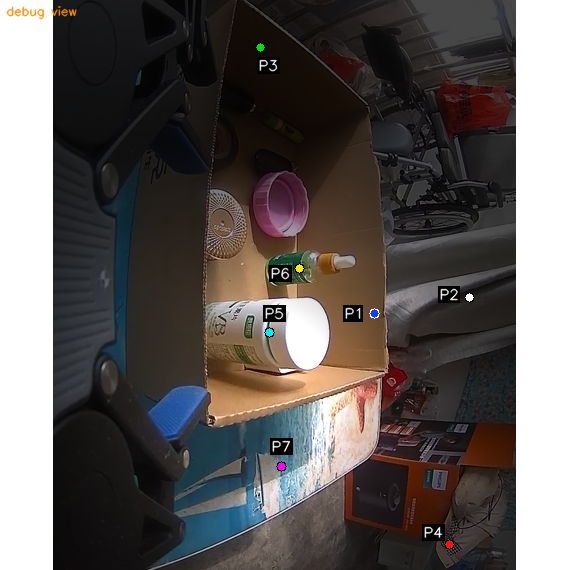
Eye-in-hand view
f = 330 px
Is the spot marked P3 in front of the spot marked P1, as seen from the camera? Yes.
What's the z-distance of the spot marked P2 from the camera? Close to 116.1 cm.
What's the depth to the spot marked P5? Approximately 22.7 cm.
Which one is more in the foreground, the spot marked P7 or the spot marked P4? The spot marked P7 is nearer the lens.
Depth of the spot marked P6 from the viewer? 33.3 cm from the camera.
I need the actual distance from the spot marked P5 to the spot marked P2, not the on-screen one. Estimated: 118.5 cm.
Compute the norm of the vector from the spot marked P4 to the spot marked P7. I'd say 127.2 cm.
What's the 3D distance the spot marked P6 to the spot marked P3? Around 22.5 cm.
